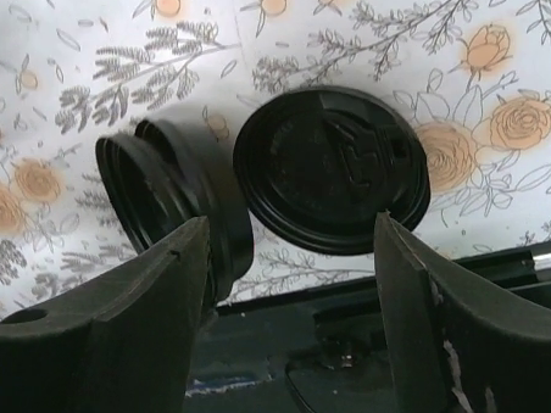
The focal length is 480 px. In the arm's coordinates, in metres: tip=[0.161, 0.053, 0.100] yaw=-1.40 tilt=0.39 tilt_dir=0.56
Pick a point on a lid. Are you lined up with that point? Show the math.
Lid: pixel (326, 158)
Where the gripper would land: (320, 121)
Offset right in the picture ≈ 0.003 m
Offset up in the picture ≈ -0.021 m
Picture right, in the arm's axes = (cos(yaw), sin(yaw)) = (cos(-1.40), sin(-1.40)) = (0.170, -0.985)
Picture up, in the arm's axes = (-sin(yaw), cos(yaw)) = (0.985, 0.170)
Move = offset right · picture right + offset up · picture up = 0.003 · (0.170, -0.985) + (-0.021) · (0.985, 0.170) = (-0.020, -0.007) m
Goal = tip + move = (0.161, 0.053) + (-0.020, -0.007) = (0.141, 0.046) m
Distance to move = √((-0.020)² + (-0.007)²) = 0.021 m
Lined up (within 0.02 m)? 0.021 ≥ 0.02, so no
